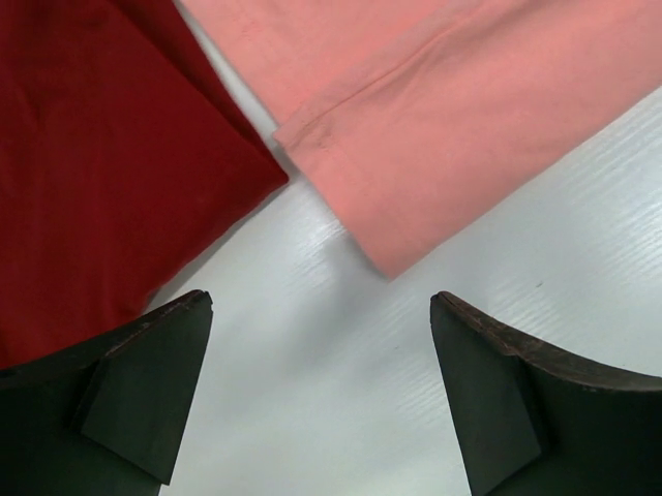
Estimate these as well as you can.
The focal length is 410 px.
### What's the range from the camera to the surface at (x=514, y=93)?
Roughly 183 millimeters.

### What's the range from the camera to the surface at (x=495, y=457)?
Roughly 88 millimeters.

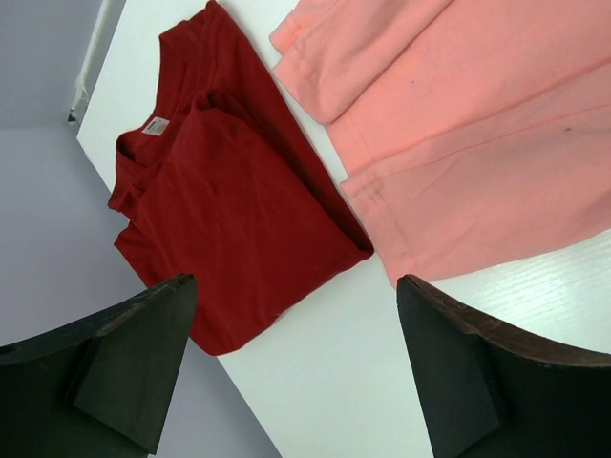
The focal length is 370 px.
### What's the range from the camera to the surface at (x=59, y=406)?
Roughly 69 millimeters.

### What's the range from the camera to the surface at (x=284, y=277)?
Roughly 320 millimeters.

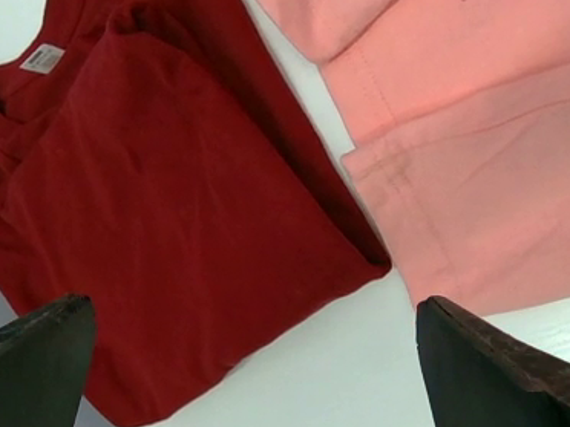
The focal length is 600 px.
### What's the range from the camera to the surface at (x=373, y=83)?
Roughly 279 millimeters.

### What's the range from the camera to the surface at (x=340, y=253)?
Roughly 286 millimeters.

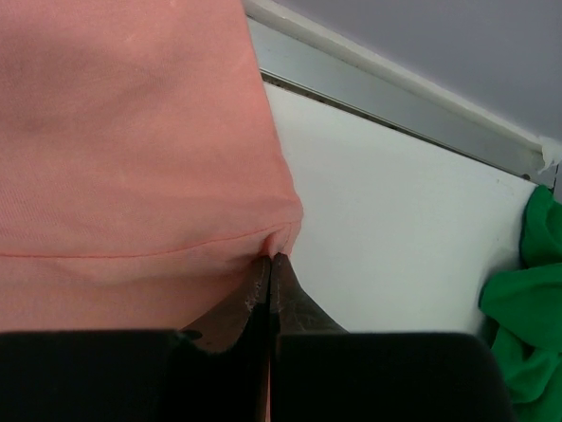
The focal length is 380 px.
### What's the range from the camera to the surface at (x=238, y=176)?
Roughly 142 millimeters.

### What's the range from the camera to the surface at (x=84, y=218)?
Roughly 116 millimeters.

